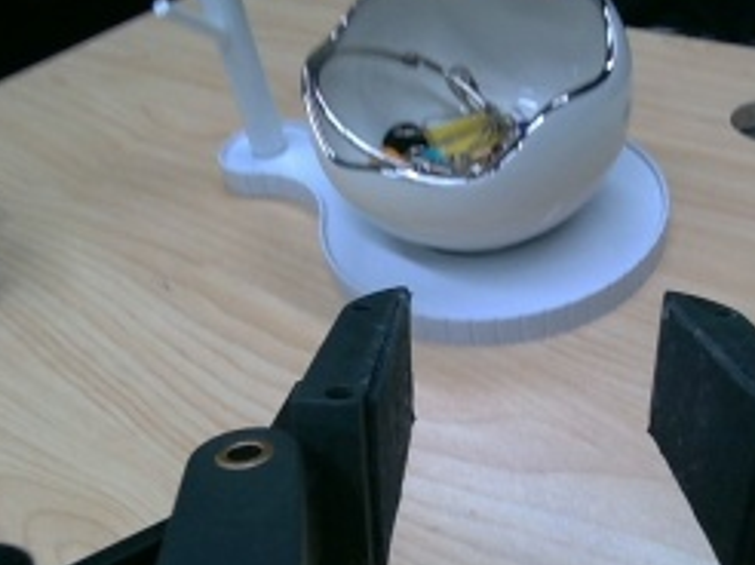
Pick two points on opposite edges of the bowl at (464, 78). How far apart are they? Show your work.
Physical span ≈ 12.5 cm
Edges: (309, 109), (628, 98)
Span in pixels = √((628 - 309)² + (109 - 98)²) = 319 px
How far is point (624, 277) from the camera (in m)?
0.279
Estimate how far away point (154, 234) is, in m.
0.360
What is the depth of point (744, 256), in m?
0.300
